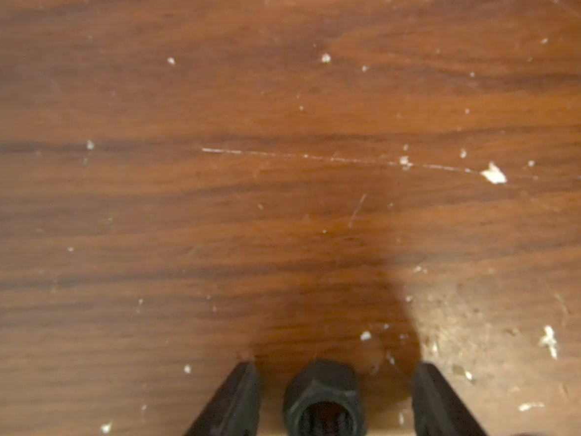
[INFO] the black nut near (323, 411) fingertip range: 1.0 cm
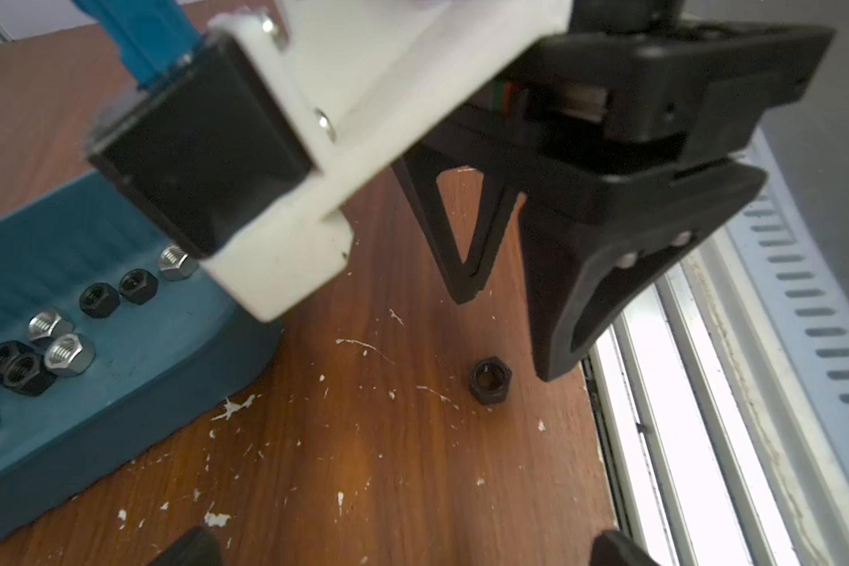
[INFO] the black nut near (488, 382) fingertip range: 12.4 cm
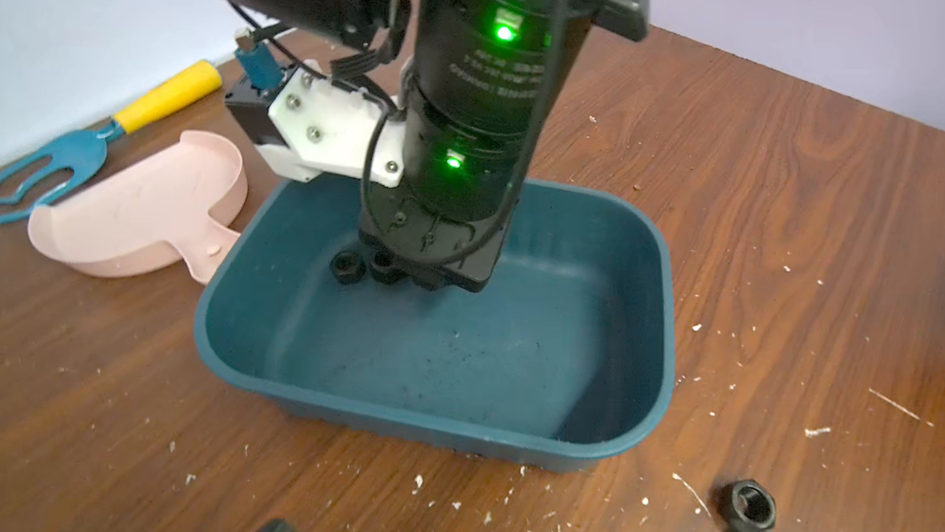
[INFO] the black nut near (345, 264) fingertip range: 25.8 cm
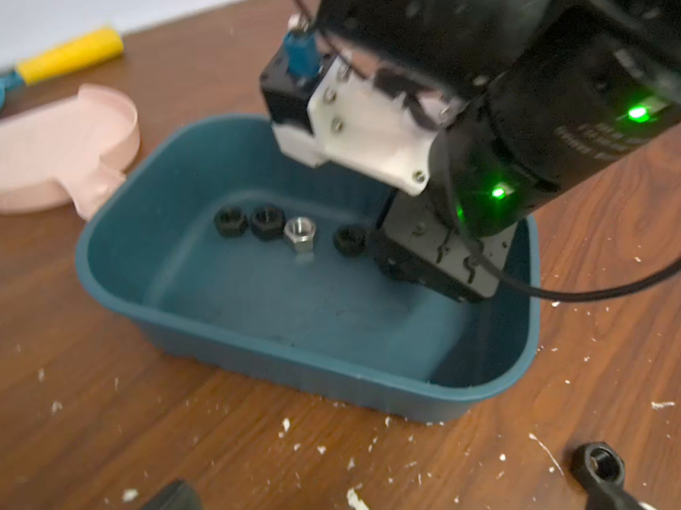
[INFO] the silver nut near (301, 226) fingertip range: 23.1 cm
